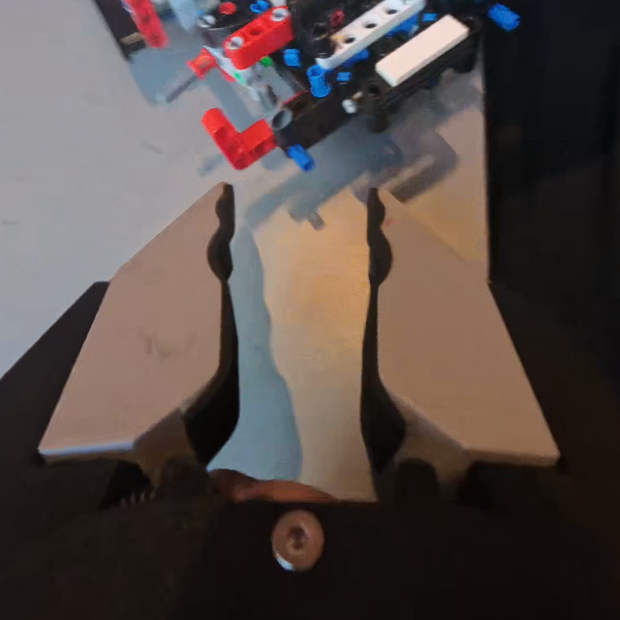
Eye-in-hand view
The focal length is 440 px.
Work out whether point column 36, row 128 or point column 450, row 411 is the more distant one.

Point column 36, row 128

At what distance from the camera does point column 267, row 239 appear, in cm?

About 16.7cm

Identify the one closer to the camera: point column 314, row 437 or point column 175, row 310.

Point column 175, row 310

